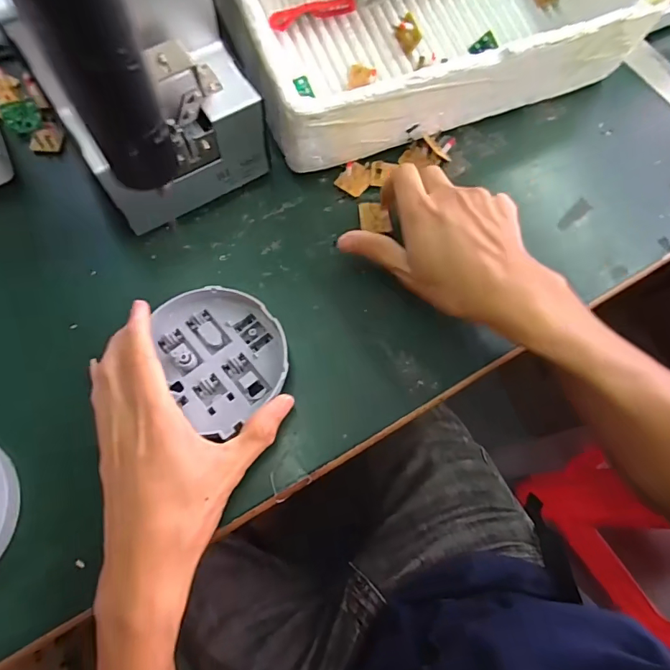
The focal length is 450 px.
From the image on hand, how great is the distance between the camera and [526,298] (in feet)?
0.926

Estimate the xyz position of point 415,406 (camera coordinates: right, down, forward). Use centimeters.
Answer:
(5.8, 5.2, 32.5)

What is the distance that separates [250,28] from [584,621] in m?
0.541

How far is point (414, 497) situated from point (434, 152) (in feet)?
1.193

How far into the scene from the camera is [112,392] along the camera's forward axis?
27.3 cm

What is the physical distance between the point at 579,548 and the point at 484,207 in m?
0.890

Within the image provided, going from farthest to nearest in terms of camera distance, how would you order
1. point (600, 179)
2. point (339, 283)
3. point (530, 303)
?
point (600, 179) > point (339, 283) > point (530, 303)

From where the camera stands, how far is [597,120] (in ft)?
1.404

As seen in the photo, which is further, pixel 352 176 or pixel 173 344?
pixel 352 176

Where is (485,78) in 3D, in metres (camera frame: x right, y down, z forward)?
(0.116, -0.197, 0.355)

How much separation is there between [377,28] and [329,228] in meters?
0.198

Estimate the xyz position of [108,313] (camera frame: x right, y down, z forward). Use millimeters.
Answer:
(-172, -16, 341)

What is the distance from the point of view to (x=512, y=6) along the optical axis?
0.430 meters

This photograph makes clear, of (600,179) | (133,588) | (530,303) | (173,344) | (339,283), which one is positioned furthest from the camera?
(600,179)

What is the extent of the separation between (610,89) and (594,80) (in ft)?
0.082

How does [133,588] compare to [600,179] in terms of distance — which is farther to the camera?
[600,179]

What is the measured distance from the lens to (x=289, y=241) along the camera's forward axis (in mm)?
368

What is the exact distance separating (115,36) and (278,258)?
21.1cm

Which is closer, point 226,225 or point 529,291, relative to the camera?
point 529,291

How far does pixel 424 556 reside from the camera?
46.7 cm

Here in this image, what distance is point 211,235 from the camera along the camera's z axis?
366 mm

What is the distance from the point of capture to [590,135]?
1.393 feet

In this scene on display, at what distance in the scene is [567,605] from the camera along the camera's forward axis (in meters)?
0.406
